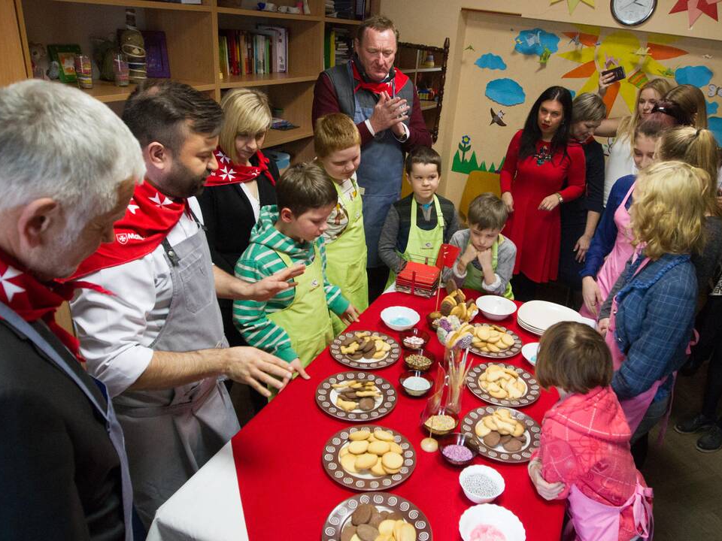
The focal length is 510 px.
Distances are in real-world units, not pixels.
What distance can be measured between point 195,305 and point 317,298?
2.05 feet

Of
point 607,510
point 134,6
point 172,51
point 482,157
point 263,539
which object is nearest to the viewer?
point 263,539

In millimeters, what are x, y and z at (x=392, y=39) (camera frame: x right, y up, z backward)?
(169, 1252, -2779)

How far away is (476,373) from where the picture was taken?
1802 mm

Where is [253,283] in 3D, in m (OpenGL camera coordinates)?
(-0.38, -0.05, -1.81)

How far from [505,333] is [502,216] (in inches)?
22.7

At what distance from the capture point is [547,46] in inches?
175

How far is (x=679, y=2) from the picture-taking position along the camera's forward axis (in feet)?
12.7

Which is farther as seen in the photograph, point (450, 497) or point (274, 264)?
point (274, 264)

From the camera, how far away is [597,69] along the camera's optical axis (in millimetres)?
4353

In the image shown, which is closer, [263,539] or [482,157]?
[263,539]

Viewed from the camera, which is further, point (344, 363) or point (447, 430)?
point (344, 363)

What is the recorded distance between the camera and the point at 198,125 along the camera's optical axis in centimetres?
142

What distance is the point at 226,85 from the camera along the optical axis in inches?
125

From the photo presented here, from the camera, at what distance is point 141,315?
134 cm

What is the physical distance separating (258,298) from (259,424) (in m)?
0.45

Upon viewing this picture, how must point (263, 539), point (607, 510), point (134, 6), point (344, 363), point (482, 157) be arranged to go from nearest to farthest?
1. point (263, 539)
2. point (607, 510)
3. point (344, 363)
4. point (134, 6)
5. point (482, 157)

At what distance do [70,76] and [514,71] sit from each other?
361 cm

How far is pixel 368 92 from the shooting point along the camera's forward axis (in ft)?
9.59

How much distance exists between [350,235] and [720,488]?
2213 mm

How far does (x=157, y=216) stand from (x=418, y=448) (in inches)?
38.6

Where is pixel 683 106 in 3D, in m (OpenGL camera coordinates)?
(1.78, 0.91, -2.83)
